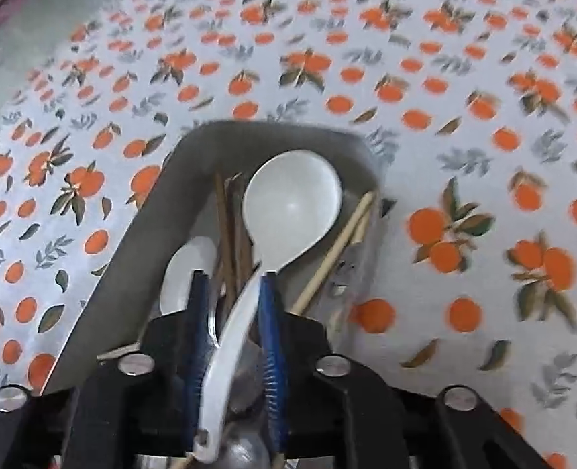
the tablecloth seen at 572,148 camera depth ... 9.9 in
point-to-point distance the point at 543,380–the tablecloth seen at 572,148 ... 6.8 in
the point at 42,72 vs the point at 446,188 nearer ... the point at 446,188
